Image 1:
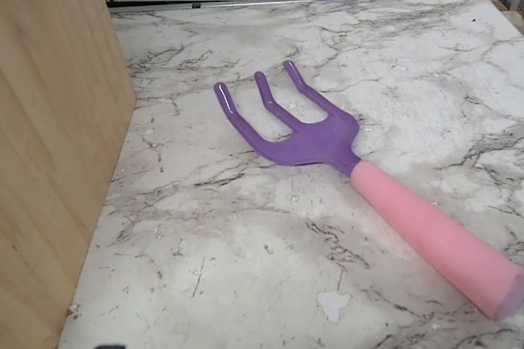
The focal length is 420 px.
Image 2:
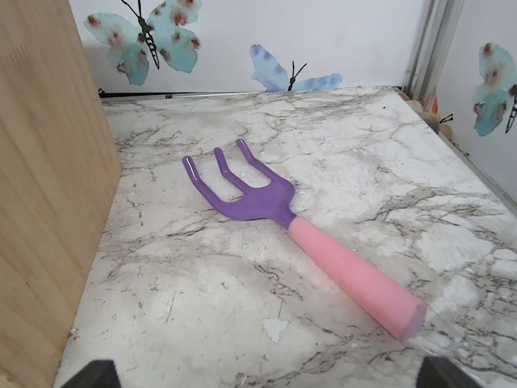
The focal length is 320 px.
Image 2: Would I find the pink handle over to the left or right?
Right.
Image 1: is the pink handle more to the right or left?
Right.
